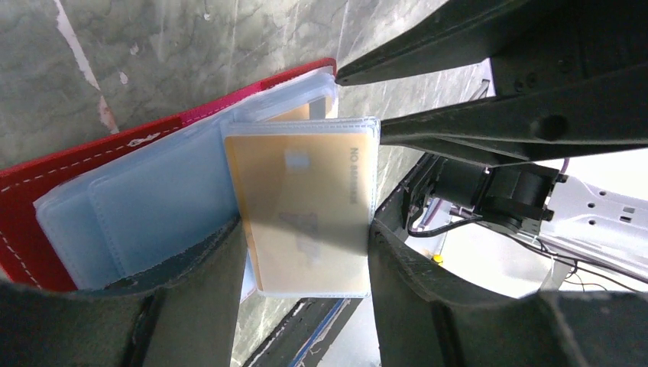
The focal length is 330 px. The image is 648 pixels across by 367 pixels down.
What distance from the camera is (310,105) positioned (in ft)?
0.481

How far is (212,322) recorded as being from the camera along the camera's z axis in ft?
0.309

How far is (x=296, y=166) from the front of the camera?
0.401 feet

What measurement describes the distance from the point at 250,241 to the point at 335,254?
0.037 m

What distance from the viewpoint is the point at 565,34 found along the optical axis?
11.9 centimetres

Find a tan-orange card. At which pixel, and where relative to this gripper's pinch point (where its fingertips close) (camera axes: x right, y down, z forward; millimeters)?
[306, 207], offset (-1, -9, -17)

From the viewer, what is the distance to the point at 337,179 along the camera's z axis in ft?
0.408

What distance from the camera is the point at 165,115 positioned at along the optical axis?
11.4 centimetres

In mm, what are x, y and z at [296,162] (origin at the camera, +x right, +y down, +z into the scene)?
(-10, -8, 121)

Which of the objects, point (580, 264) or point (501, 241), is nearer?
point (580, 264)

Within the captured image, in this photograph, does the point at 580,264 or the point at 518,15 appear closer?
the point at 518,15

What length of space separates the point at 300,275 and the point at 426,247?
1.949ft

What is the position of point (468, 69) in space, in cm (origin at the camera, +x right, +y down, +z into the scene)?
(20.5, -16.4, 46.3)

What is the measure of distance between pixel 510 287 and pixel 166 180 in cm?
120.1

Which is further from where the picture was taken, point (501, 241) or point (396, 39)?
point (501, 241)

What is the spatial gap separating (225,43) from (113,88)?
1.74 inches

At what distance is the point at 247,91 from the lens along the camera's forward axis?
5.50 inches

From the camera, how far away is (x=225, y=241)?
11.0cm
